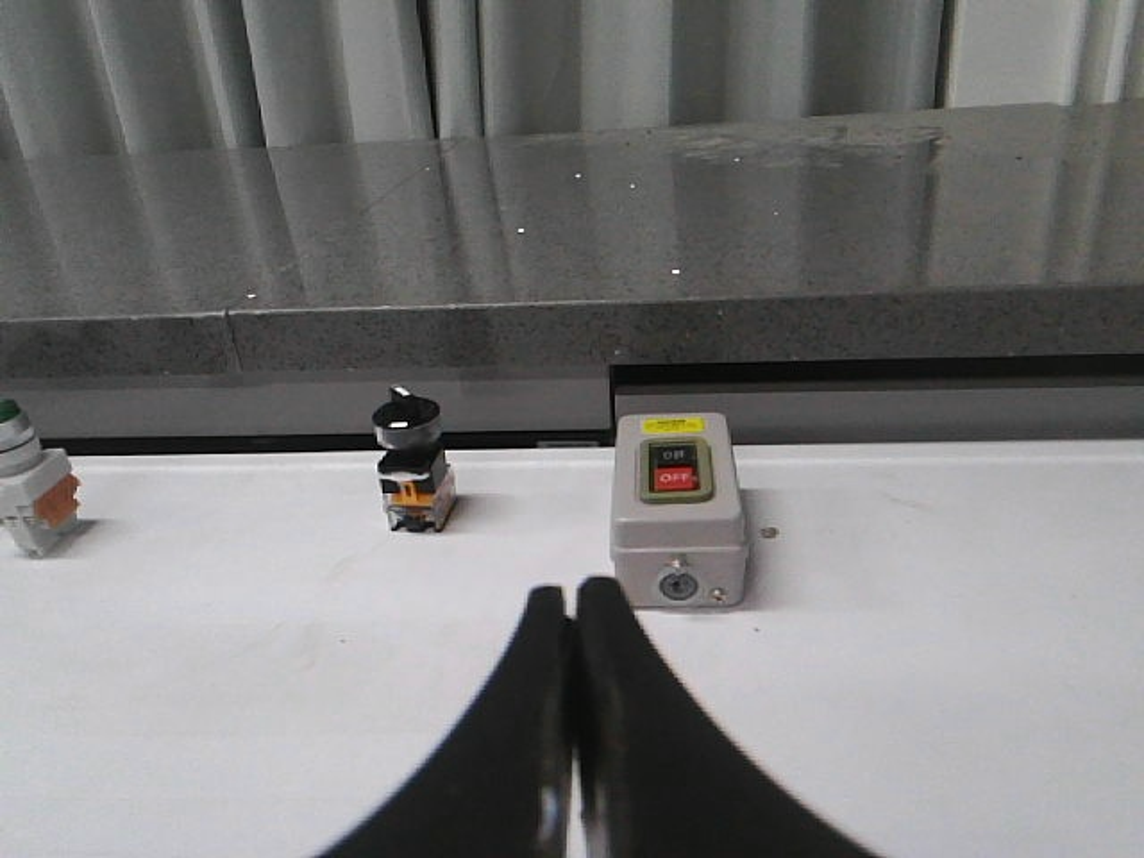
For my lab report, what is the width of the grey switch box seen at (676, 508)?
5.6 centimetres.
distance from camera to the grey switch box seen at (676, 508)?
37.8 centimetres.
